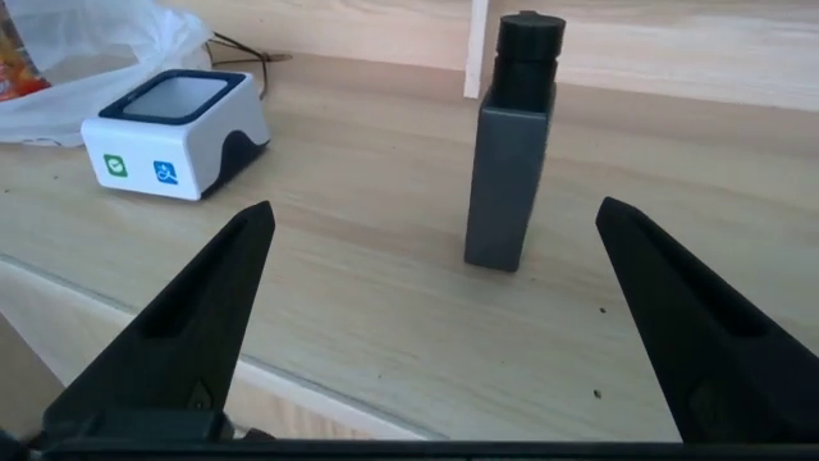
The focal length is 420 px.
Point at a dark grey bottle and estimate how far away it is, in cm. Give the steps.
Location: (518, 100)
Endpoints: (478, 134), (545, 145)
Span in the image = √((545 − 478)² + (145 − 134)²) = 68 px
True span ≈ 3.2 cm
Depth = focal length × true span ÷ span in the image = 420 × 3.2 ÷ 68 = 19.8 cm
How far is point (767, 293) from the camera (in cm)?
24.2
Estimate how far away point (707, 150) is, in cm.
38.0
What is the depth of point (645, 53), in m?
0.479
